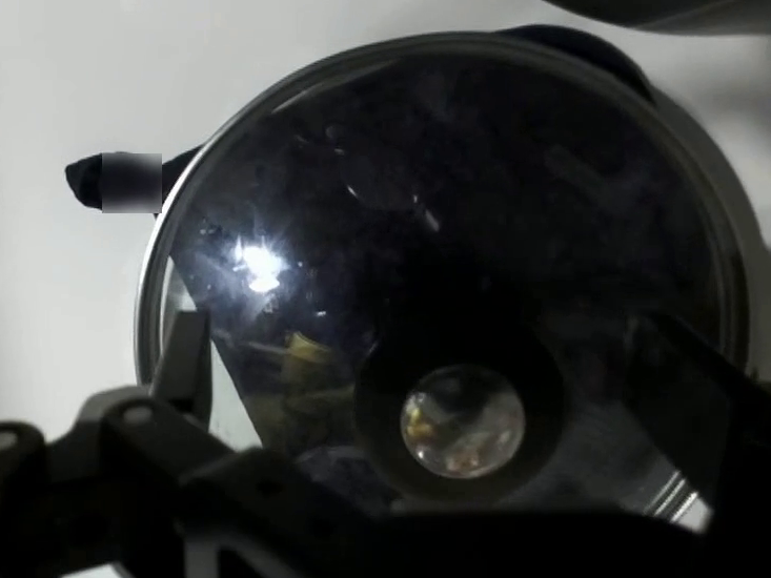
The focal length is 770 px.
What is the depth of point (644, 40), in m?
0.245
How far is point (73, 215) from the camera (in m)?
0.252
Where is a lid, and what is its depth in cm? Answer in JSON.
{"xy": [446, 204], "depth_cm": 23.3}
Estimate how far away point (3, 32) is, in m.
0.247
